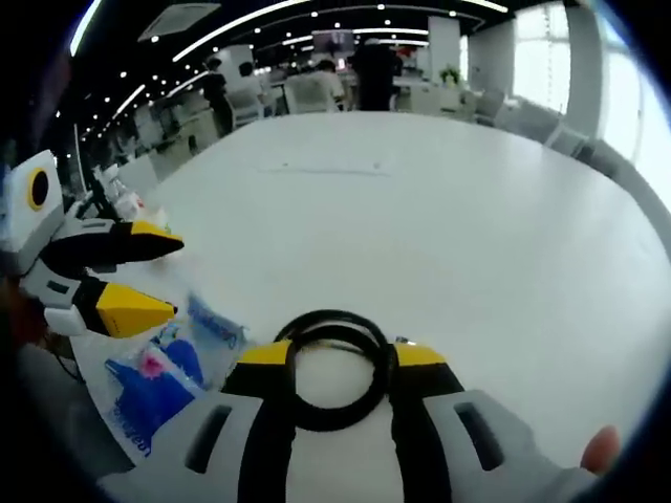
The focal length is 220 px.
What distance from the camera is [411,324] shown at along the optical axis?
0.621 ft

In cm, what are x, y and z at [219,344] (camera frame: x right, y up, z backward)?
(-11.5, -9.3, -17.7)

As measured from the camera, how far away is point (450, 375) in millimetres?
64

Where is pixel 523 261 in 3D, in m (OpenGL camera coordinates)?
(0.240, -0.018, -0.217)

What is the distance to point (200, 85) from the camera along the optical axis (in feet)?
10.510

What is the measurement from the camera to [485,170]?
0.390 meters

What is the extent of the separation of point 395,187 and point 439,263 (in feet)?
0.556

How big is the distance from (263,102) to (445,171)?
3.002 meters

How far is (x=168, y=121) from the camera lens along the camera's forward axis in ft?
11.318

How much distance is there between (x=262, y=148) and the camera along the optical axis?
58.2cm

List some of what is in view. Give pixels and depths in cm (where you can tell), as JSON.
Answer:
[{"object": "clear plastic packet", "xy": [157, 366]}, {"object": "white worktop", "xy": [439, 219], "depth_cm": 28.7}, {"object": "black coiled cable", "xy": [337, 366]}]

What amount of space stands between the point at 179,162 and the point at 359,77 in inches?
142.84

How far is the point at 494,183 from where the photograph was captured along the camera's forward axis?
1.144 feet

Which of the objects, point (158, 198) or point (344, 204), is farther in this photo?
point (158, 198)

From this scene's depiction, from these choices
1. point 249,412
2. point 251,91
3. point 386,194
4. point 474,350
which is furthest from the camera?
point 251,91

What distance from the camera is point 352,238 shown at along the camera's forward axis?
27.5cm

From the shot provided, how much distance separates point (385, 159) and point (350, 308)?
1.117 ft

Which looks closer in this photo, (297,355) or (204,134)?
(297,355)
